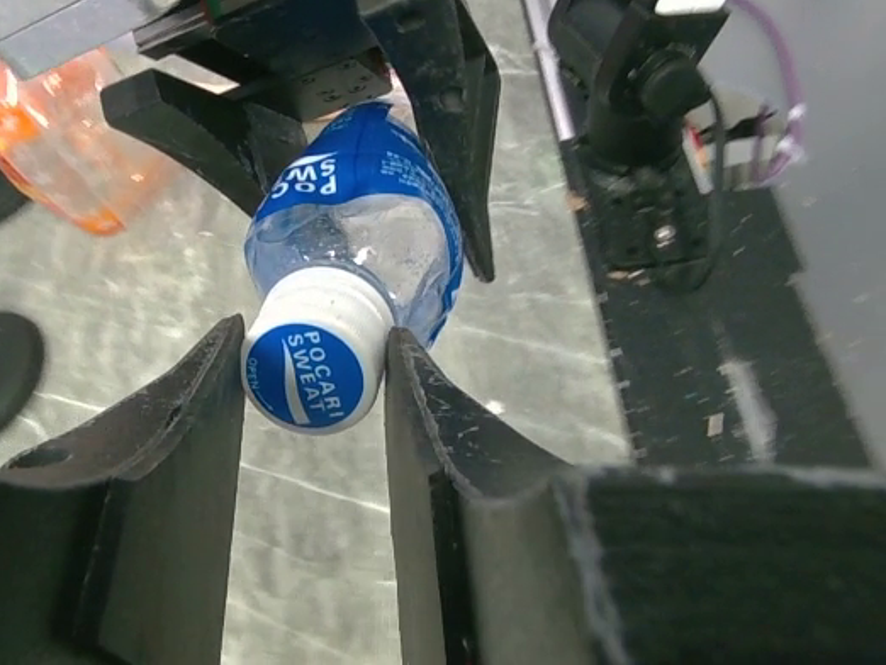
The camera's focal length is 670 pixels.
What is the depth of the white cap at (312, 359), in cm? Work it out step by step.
True size ≈ 3.5 cm
Edge pixels: (298, 432), (331, 269)
Size in pixels = √((331 − 298)² + (432 − 269)²) = 166 px
Distance = focal length × true size ÷ size in pixels = 670 × 3.5 ÷ 166 = 14.1 cm
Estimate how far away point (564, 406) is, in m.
0.40
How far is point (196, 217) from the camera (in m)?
0.54
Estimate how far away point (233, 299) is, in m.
0.49
